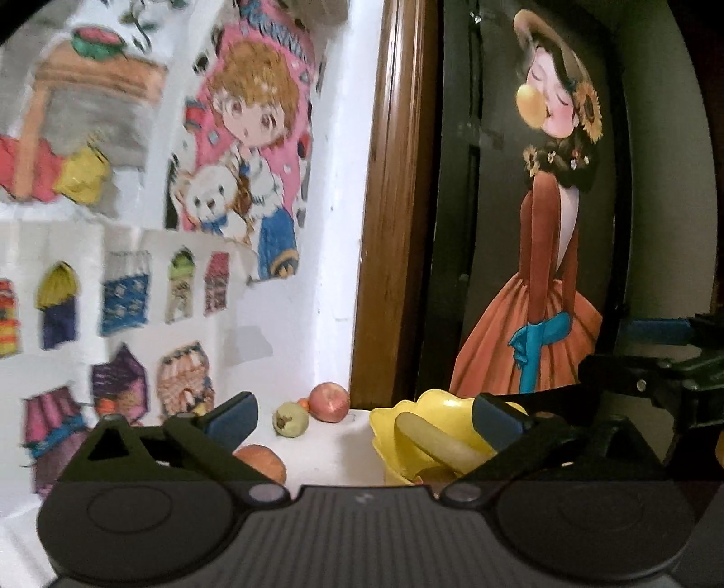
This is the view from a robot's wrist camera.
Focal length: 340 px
(1) how far between point (155, 400) and point (101, 184)
[centimeters]
Solution: Approximately 18.3 cm
(2) is point (155, 400) nearer to camera compared to point (101, 184)
Solution: No
(3) For my depth test, please say which of point (280, 330) and point (561, 471) is the farther object.
Solution: Point (280, 330)
(4) Which is more close to camera, point (358, 321) or point (302, 439)?
Solution: Point (302, 439)
(5) What's the range from the camera to point (141, 389) (centimeters)?
Solution: Approximately 22.9 cm
(6) How far is point (561, 471) away from point (141, 389) (centimeters)?
Solution: Approximately 28.5 cm
